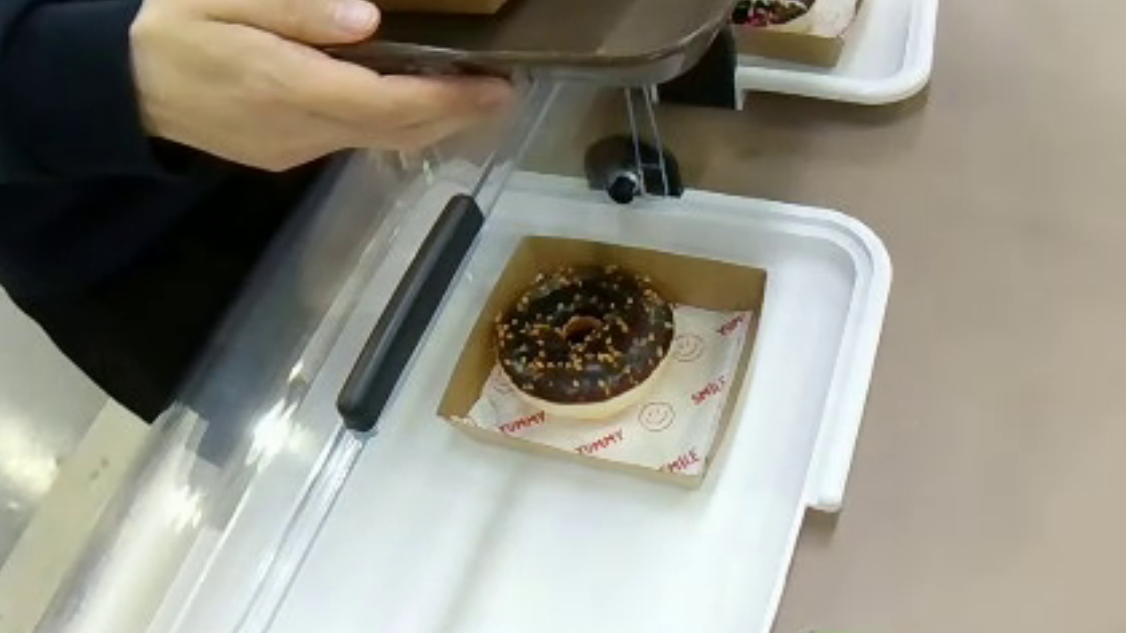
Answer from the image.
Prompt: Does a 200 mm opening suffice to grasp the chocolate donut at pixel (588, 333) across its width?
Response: Yes.

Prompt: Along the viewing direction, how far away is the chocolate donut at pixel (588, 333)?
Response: About 49.7 cm.

